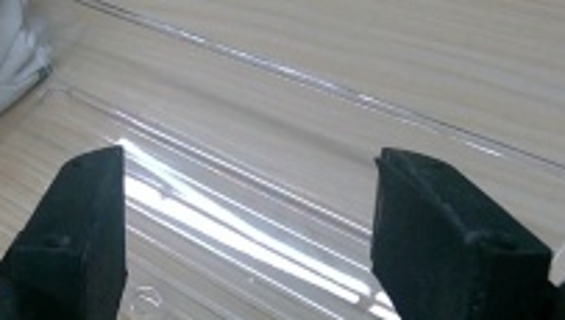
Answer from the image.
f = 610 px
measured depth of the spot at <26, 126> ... 30 cm.
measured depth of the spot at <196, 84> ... 31 cm.
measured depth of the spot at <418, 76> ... 30 cm.
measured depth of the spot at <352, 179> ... 27 cm.
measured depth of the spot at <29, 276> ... 7 cm.
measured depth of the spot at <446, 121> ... 29 cm.
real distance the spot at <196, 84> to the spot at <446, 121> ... 12 cm.
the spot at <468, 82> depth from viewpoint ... 30 cm.
